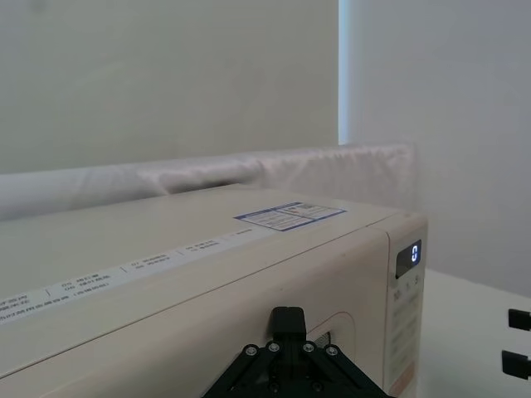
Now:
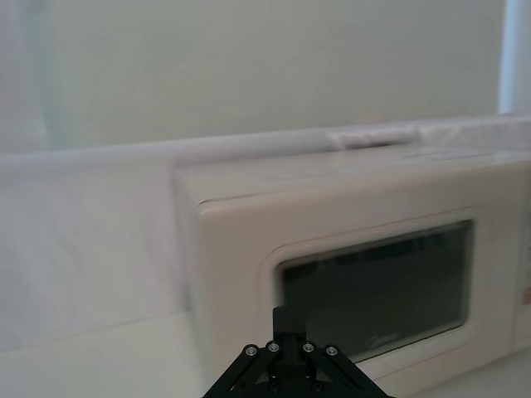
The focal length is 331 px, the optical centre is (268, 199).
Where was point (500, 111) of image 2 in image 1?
[340, 140]
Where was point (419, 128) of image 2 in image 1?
[262, 161]
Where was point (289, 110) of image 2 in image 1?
[91, 134]
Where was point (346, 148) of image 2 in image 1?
[168, 191]
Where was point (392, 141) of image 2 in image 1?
[231, 178]
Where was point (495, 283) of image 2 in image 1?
hidden
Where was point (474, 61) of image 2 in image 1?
[315, 89]
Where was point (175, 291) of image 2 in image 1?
out of view
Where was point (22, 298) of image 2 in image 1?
out of view
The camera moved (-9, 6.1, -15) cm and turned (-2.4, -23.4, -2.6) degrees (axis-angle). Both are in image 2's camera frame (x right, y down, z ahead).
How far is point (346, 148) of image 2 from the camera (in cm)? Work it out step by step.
Match in image 1: (168, 191)
Lens distortion: small
Corrected for the turn = (168, 191) rotated by (2.4, 23.4, 2.6) degrees = (307, 176)
Parallax in x = 307 - 346 = -39 px
Pixels from centre = 307 - 268 = 39 px
Depth = (focal length * move right - pixels from centre * move ahead) / parallax = (331 * (-9) - 39 * (-15)) / (-39) = (-2979 - (-585)) / (-39) = -2394 / (-39) = 61.4 cm
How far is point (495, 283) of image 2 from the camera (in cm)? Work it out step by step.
Match in image 1: hidden, so can't triangulate
Estimated depth: about 36.7 cm
